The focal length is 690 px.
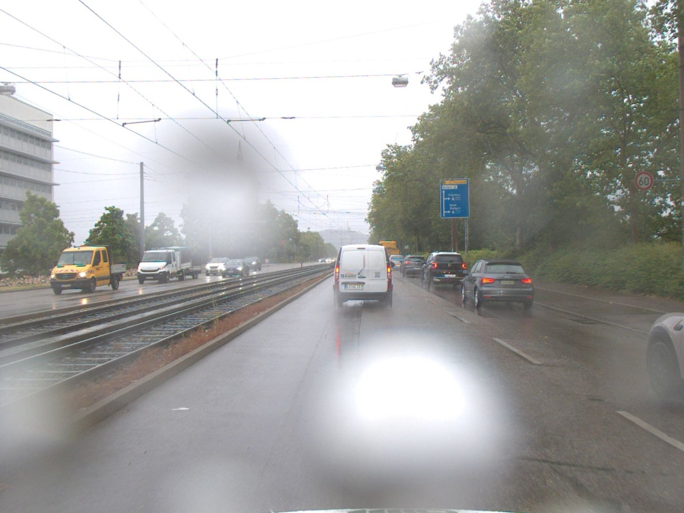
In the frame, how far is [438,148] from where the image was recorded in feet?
127

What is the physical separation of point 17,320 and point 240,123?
8389mm

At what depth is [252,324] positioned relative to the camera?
14731 millimetres

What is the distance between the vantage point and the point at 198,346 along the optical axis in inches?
468

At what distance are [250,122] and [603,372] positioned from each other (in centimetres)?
1491

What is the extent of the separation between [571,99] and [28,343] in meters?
24.2

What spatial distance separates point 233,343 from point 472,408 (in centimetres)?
613

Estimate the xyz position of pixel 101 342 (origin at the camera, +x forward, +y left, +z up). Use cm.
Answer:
(1401, 479, -163)

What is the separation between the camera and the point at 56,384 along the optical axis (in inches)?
402

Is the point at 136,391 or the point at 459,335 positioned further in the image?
the point at 459,335

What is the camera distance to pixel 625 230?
35.5 meters

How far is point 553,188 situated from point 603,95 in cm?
1072

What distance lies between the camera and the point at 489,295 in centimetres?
1952

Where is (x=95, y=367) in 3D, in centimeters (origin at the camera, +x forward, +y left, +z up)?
(1146, 401, -172)

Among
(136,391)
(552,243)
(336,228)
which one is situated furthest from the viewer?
(552,243)

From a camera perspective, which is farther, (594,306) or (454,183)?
(454,183)

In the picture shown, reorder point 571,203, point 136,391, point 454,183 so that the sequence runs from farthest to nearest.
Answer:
1. point 454,183
2. point 571,203
3. point 136,391

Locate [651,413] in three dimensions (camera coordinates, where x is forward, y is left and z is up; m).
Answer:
(6.94, -3.14, -1.52)

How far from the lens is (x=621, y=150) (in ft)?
92.6

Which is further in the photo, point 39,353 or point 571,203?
point 571,203

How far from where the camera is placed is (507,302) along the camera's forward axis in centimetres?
1954

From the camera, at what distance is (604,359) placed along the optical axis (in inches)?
418

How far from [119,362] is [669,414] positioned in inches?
352
